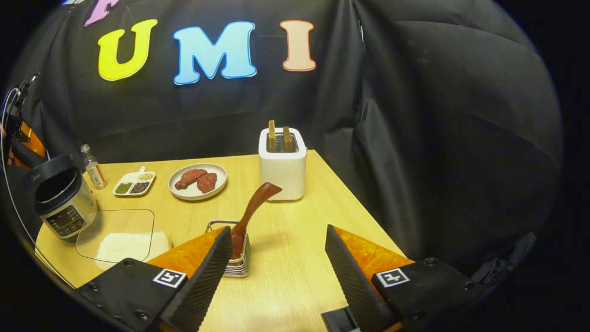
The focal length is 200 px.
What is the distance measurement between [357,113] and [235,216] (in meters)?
0.879

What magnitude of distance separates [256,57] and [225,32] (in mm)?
215

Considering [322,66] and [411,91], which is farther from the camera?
[322,66]

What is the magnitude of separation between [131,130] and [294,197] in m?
0.840

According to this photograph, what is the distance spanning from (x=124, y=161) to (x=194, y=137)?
1.465 feet

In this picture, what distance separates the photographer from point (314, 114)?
1.005 m

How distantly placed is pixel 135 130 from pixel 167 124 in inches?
7.13

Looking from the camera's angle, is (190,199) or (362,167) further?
(362,167)

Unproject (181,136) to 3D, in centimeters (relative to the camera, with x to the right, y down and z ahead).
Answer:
(-54.4, -15.5, 79.1)

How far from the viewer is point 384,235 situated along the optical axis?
0.414 m

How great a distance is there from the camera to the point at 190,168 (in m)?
0.651

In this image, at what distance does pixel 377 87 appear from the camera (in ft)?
2.783

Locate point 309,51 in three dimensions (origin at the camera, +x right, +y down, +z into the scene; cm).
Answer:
(9.1, -66.9, 82.6)

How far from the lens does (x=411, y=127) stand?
2.371ft

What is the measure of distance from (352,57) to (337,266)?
3.565 feet

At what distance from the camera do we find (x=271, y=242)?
40.0 cm

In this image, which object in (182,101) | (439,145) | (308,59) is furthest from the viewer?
(308,59)

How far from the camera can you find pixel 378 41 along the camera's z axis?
27.91 inches

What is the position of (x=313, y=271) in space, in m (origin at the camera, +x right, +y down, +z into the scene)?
(0.042, 0.241, 0.329)

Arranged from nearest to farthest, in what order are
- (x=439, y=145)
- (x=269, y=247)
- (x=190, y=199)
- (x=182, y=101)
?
(x=269, y=247) → (x=190, y=199) → (x=439, y=145) → (x=182, y=101)

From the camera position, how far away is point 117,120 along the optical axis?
1.937ft

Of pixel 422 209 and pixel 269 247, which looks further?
pixel 422 209

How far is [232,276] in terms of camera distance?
296 mm
